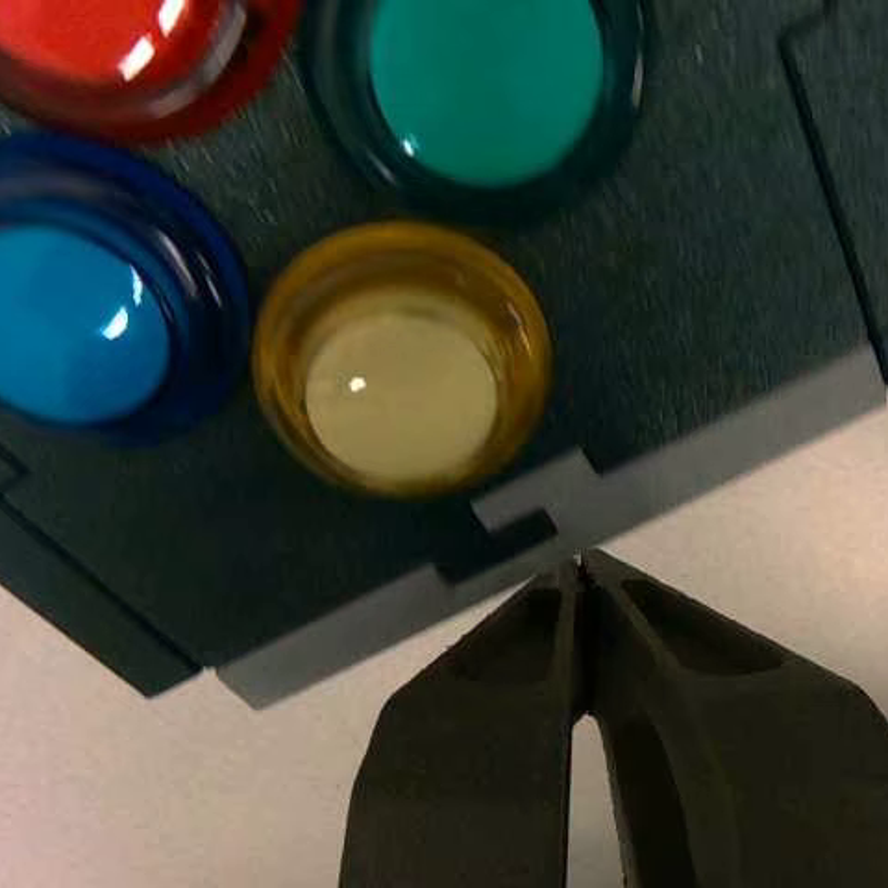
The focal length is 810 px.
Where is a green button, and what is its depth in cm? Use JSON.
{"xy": [487, 86], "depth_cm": 7.4}
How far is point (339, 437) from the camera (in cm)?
8.6
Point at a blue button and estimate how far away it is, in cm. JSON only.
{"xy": [56, 322], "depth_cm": 7.7}
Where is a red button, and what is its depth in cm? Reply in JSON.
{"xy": [115, 45], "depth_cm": 6.8}
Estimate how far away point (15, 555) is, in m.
0.100
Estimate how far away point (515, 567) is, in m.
0.111
